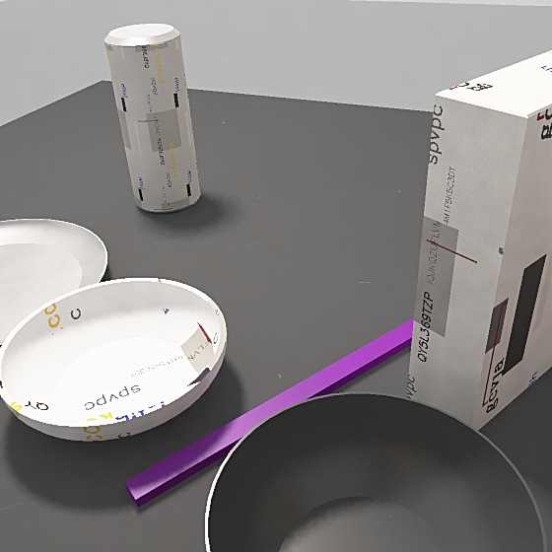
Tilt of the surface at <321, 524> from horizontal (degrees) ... 0 deg
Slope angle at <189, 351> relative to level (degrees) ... 29 deg
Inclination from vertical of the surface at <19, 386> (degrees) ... 39 deg
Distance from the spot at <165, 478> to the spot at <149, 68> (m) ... 0.28 metres
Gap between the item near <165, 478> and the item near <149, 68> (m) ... 0.21 metres
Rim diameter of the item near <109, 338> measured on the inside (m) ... 0.11 metres
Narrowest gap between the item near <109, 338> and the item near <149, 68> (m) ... 0.13 metres
